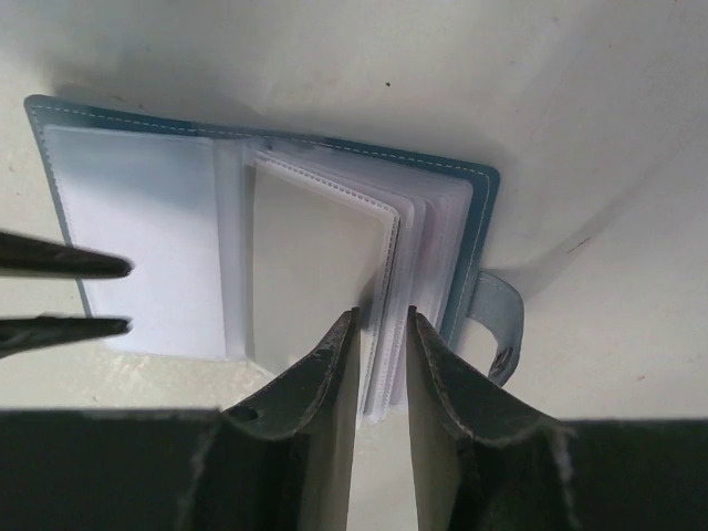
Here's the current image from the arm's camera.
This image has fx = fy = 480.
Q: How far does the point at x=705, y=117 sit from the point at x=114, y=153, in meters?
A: The actual distance between the point at x=114, y=153 and the point at x=705, y=117 is close to 0.179 meters.
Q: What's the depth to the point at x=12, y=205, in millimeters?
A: Measured from the camera, the point at x=12, y=205 is 198 millimeters away.
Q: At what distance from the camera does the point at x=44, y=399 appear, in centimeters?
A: Looking through the camera, the point at x=44, y=399 is about 26.5 centimeters away.
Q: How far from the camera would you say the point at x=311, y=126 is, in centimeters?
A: The point at x=311, y=126 sits 15.8 centimeters from the camera.
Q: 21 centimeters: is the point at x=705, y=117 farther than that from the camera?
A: no
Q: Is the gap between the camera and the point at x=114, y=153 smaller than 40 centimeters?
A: yes
